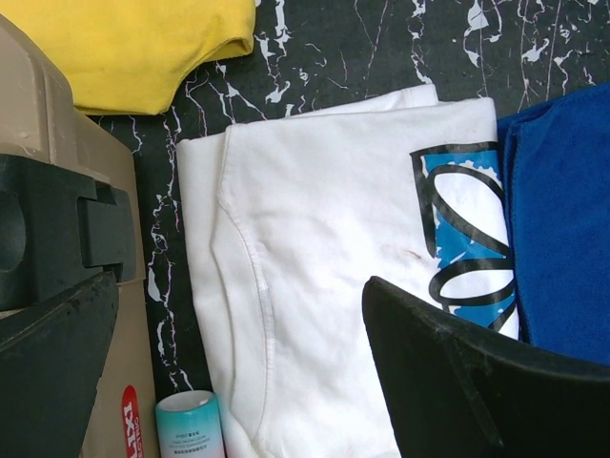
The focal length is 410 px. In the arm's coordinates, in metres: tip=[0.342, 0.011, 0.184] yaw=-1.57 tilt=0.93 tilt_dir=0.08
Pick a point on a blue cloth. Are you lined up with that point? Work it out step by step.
Blue cloth: pixel (579, 142)
Going straight down, the gripper lands at: (262, 267)
Gap right in the picture ≈ 0.219 m
Gap up in the picture ≈ 0.086 m
Picture right, in the arm's axes = (cos(yaw), sin(yaw)) = (cos(-1.57), sin(-1.57)) = (0.001, -1.000)
Picture up, in the arm's axes = (-sin(yaw), cos(yaw)) = (1.000, 0.001)
Move = gap right × picture right + gap up × picture up = 0.219 × (0.001, -1.000) + 0.086 × (1.000, 0.001) = (0.086, -0.219) m
Target = tip + move = (0.342, 0.011) + (0.086, -0.219) = (0.428, -0.208) m
Length of the move = √(0.086² + (-0.219)²) = 0.235 m
Lined up (within 0.02 m)? 0.235 ≥ 0.02, so no
